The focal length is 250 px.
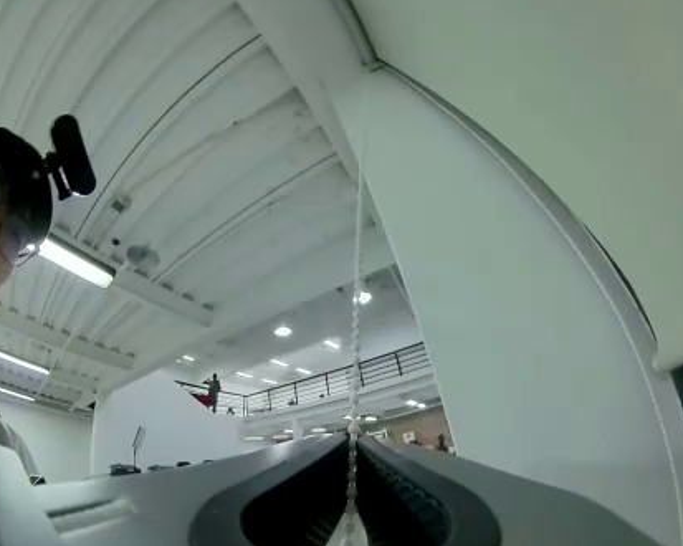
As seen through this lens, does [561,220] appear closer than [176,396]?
Yes

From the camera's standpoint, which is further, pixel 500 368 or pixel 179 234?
pixel 179 234

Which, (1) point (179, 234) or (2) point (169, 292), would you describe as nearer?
(1) point (179, 234)

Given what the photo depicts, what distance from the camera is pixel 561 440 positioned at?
13.2 centimetres

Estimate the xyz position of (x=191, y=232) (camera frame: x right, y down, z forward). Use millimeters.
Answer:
(-1017, -299, 1587)

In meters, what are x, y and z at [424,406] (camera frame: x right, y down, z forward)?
(1.967, 3.131, 5.154)

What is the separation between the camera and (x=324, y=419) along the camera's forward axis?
515.0 cm

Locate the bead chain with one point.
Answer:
(356, 318)

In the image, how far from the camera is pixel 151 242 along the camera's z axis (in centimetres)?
156.7

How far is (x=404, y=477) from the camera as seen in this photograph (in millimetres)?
60

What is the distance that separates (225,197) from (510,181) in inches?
59.93

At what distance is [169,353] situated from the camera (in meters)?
2.38

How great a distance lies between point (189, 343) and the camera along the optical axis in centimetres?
227.9

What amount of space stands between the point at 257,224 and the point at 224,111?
73.0 centimetres

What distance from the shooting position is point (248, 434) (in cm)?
504.3

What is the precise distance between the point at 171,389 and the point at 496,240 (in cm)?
576.0

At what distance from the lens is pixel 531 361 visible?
0.590 feet

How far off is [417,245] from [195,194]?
151.1 centimetres
